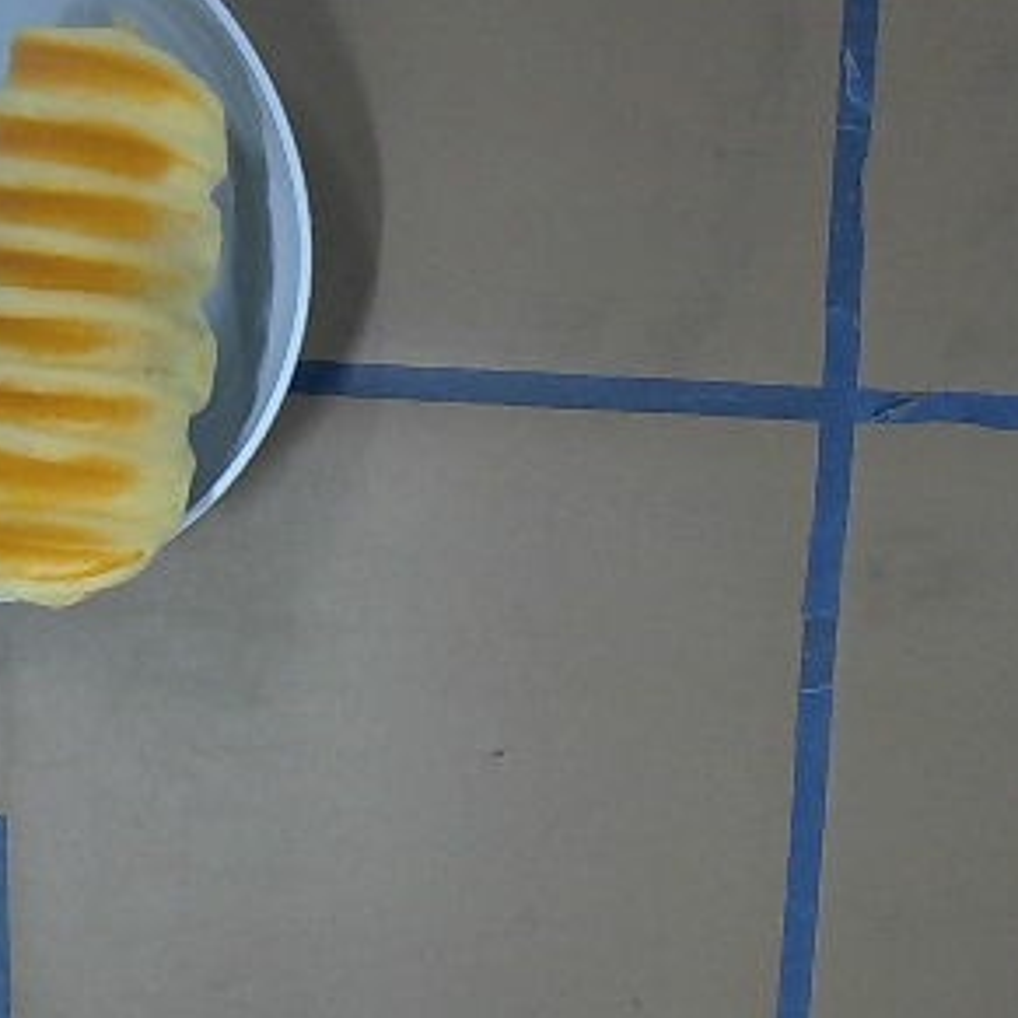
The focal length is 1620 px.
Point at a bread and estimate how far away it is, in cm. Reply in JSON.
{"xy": [85, 372], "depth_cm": 41.2}
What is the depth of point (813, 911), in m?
0.492
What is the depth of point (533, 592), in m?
0.476
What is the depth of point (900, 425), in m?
0.466
